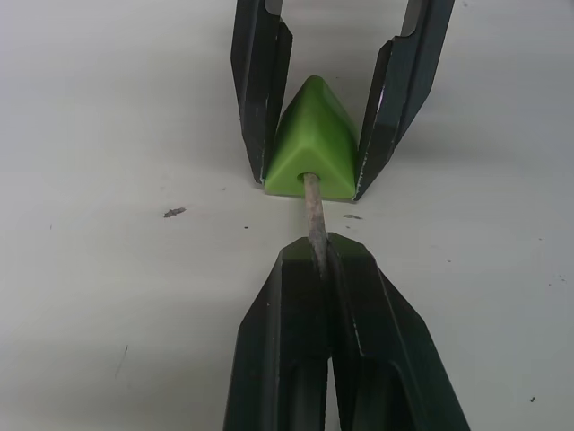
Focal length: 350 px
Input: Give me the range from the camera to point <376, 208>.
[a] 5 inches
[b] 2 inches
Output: a
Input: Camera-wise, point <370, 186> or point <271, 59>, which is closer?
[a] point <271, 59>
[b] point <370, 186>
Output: a
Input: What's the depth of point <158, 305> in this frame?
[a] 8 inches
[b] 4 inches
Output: b
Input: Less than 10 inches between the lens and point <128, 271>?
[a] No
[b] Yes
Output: b
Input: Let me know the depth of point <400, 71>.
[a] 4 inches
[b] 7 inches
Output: a
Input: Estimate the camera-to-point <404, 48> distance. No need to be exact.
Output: 4 inches
